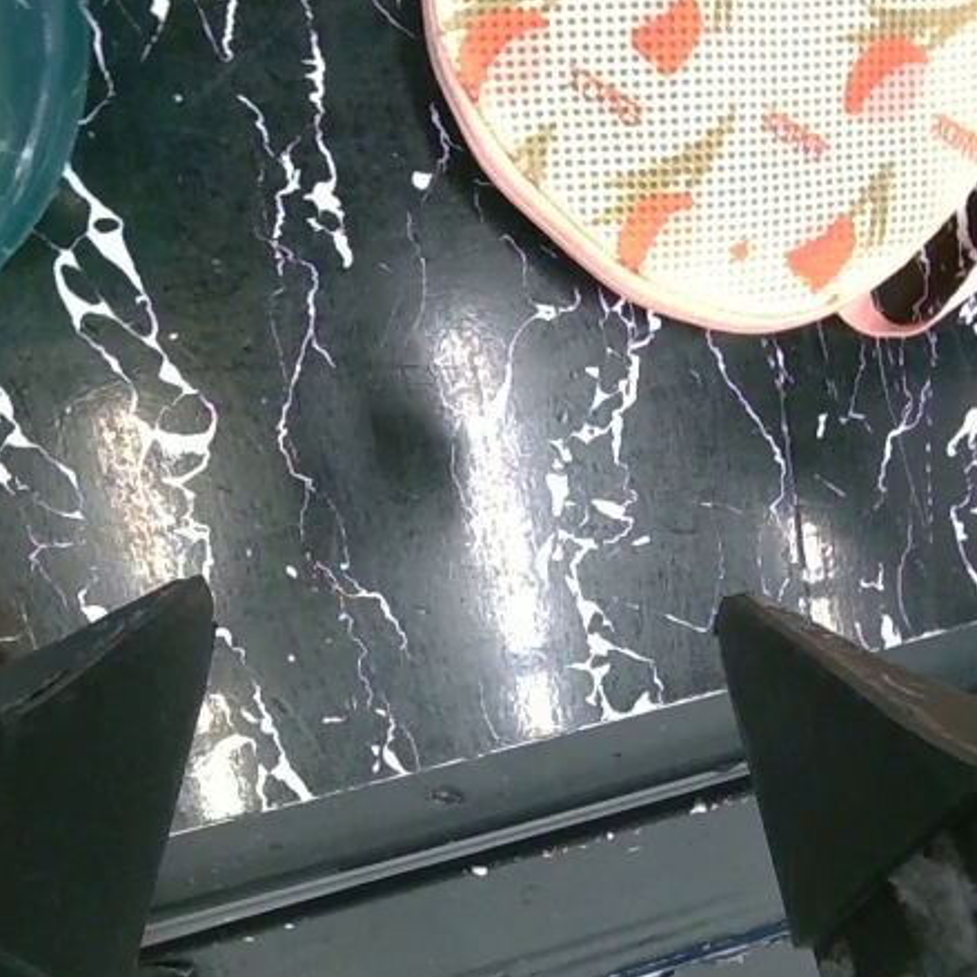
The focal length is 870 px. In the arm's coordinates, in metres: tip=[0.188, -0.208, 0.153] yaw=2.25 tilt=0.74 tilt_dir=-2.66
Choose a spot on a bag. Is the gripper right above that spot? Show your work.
Bag: pixel (737, 134)
Going straight down, the gripper lands at: (396, 495)
Gap right in the image ≈ 0.092 m
Gap up in the image ≈ 0.109 m
Image right, in the arm's axes = (cos(yaw), sin(yaw)) = (cos(2.25), sin(2.25)) = (-0.628, 0.778)
Image up, in the arm's axes = (-sin(yaw), cos(yaw)) = (-0.778, -0.628)
Move = gap right × image right + gap up × image up = 0.092 × (-0.628, 0.778) + 0.109 × (-0.778, -0.628) = (-0.143, 0.003) m
New position = tip + move = (0.188, -0.208) + (-0.143, 0.003) = (0.045, -0.205) m
Length of the move = √((-0.143)² + 0.003²) = 0.143 m
Lined up (within 0.02 m)? 0.143 ≥ 0.02, so no
